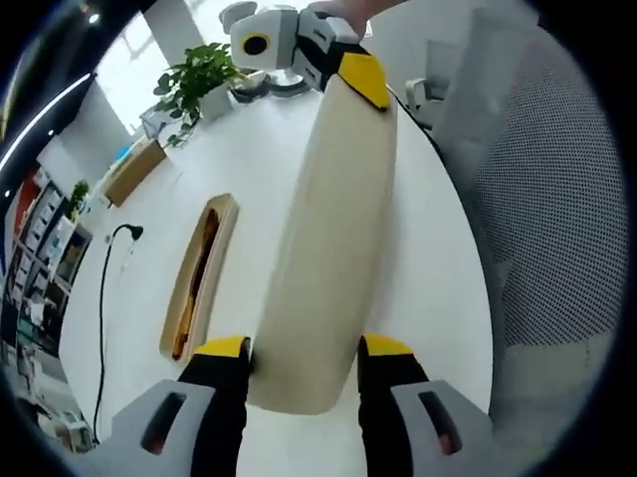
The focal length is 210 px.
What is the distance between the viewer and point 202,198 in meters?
0.350

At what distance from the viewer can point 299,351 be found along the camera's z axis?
0.090 meters

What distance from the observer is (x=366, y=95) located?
0.370ft

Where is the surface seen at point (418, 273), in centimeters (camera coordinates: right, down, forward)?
(10.0, 3.1, 17.9)

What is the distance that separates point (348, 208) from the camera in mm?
102

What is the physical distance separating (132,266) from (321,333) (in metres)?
0.426

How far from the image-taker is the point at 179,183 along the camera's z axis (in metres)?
0.432

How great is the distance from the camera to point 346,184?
10.5 cm

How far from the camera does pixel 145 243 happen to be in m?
0.335

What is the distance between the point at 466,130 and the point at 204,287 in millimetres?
393

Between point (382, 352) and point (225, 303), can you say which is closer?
point (382, 352)

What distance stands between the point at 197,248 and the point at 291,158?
21.1 centimetres

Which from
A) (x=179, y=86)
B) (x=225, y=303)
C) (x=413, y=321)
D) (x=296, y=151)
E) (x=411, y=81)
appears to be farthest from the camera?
(x=411, y=81)

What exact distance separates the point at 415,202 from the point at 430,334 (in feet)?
0.491

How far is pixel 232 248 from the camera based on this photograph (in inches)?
10.07

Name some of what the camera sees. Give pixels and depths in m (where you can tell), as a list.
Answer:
- grey mesh chair (547,199)
- black cable (100,318)
- white table (249,149): 0.409 m
- potted plant (199,79): 0.564 m
- open case tray (194,278): 0.227 m

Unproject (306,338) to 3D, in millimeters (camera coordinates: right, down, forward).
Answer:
(-3, 45, 91)

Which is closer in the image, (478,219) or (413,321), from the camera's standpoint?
(413,321)
